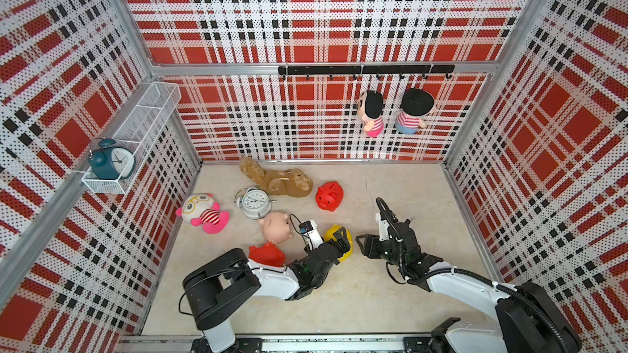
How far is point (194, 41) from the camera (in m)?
0.860
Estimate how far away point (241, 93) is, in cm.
101.1
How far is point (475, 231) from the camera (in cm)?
106.2
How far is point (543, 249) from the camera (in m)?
0.775
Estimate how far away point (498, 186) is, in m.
0.956
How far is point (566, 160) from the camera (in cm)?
69.7
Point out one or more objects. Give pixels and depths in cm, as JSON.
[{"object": "teal alarm clock", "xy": [108, 161], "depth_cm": 62.3}, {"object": "doll with pink shirt", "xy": [370, 103], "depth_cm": 94.4}, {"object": "brown plush dog", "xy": [291, 182], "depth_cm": 104.0}, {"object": "black hook rail", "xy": [425, 69], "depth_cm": 90.5}, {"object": "white wire shelf basket", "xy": [138, 132], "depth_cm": 80.2}, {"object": "pink owl plush toy", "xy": [200, 207], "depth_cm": 99.1}]
